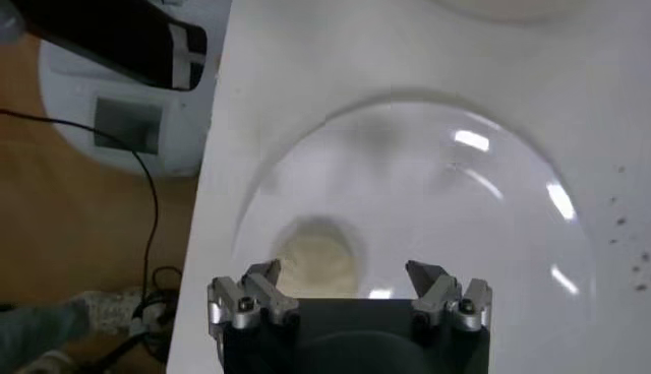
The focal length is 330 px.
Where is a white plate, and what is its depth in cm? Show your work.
Pixel: (439, 194)
Opposite edges: (278, 162), (593, 285)
Apparent size = sqrt((593 - 278)^2 + (285 - 162)^2) = 338 px
Physical size ≈ 30.3 cm
Depth = focal length * physical size / apparent size = 330 * 30.3 / 338 = 29.6 cm
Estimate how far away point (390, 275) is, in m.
0.308
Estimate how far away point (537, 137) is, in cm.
32.0
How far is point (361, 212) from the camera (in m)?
0.309
